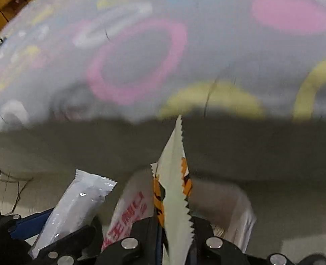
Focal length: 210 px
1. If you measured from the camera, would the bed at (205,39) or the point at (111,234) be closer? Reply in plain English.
Depth-wise, of the bed at (205,39) and the point at (111,234), the nearer is the bed at (205,39).
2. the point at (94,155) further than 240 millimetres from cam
Yes
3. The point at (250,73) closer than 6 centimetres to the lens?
No
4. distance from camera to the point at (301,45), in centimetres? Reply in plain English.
The camera sees the point at (301,45) at a depth of 14.3 centimetres.
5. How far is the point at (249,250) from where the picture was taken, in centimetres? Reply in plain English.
The point at (249,250) appears at a camera distance of 42.8 centimetres.
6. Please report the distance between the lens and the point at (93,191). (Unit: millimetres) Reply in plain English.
The point at (93,191) appears at a camera distance of 166 millimetres.
